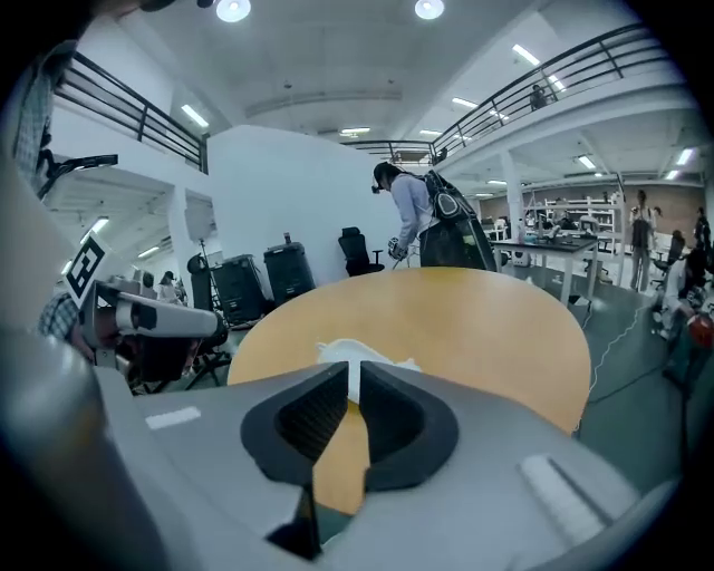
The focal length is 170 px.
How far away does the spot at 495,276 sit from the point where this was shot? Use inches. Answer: about 21.3 inches
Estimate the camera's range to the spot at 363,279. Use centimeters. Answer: about 90.8 centimeters
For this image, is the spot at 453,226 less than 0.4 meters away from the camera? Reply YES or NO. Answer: NO
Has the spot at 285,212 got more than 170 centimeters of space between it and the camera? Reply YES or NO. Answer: YES
